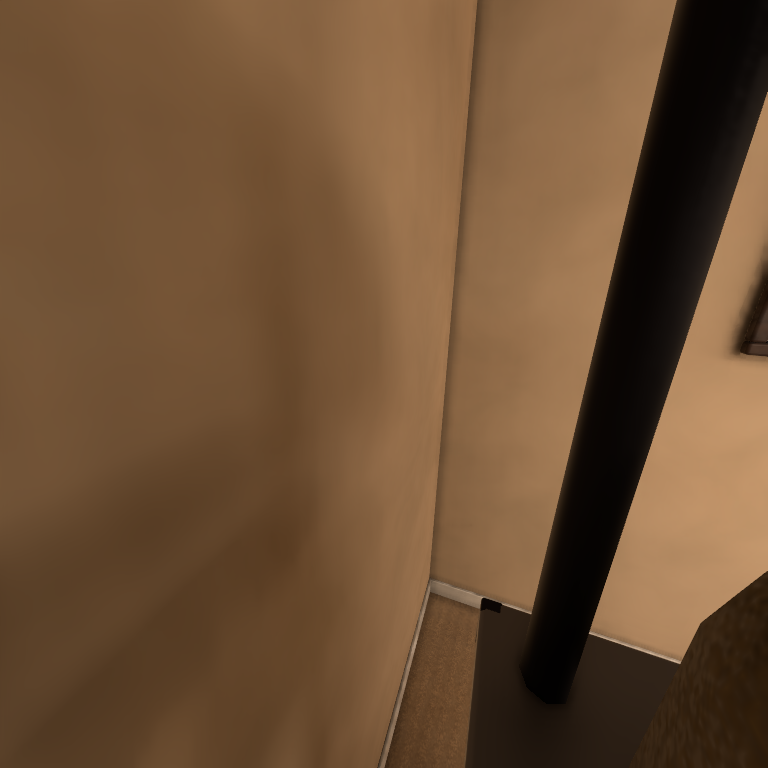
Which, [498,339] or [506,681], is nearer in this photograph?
[506,681]

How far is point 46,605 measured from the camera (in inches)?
6.12

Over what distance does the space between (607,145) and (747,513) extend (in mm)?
1201

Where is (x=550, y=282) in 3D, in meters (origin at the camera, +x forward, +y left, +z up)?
(1.028, -0.526, 0.321)

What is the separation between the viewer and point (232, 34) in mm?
208

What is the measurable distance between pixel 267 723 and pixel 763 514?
1474mm

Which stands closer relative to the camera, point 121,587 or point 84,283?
point 84,283

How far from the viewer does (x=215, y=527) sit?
249mm

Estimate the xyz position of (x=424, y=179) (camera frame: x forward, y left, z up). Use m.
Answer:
(0.643, -0.080, 0.404)

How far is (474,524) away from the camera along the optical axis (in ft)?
4.609

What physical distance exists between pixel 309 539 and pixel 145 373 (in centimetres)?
28.8

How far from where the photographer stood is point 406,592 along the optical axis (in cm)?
105.9

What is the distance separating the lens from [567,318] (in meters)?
1.042

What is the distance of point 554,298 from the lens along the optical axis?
3.404 feet

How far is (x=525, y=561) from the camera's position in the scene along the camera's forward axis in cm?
137.3

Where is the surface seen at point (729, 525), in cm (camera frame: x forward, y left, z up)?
(106.2, -112.7, -46.2)

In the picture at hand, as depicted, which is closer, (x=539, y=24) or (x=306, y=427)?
(x=306, y=427)

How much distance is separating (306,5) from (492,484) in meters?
1.366

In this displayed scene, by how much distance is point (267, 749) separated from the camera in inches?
14.38

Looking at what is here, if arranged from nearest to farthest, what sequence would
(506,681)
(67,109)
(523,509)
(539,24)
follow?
(67,109), (506,681), (539,24), (523,509)

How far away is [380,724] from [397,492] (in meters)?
0.752

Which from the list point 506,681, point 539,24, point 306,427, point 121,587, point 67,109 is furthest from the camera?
point 539,24

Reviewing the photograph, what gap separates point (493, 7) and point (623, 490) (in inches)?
50.95
